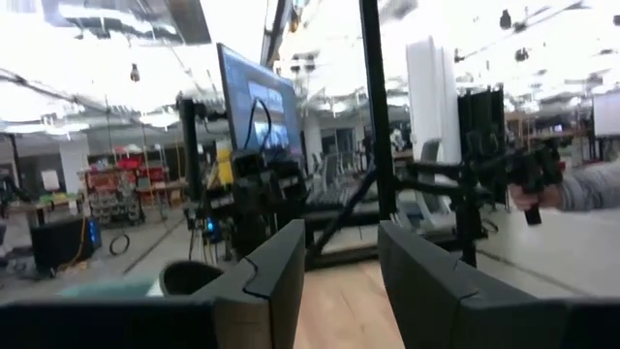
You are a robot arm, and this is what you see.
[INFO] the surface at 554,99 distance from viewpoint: 335.9 cm
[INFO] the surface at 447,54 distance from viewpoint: 287.2 cm
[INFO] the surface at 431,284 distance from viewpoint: 6.7 cm
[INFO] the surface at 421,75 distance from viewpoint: 300.0 cm
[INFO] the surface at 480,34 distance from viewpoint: 328.7 cm
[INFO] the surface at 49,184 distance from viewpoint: 367.8 cm
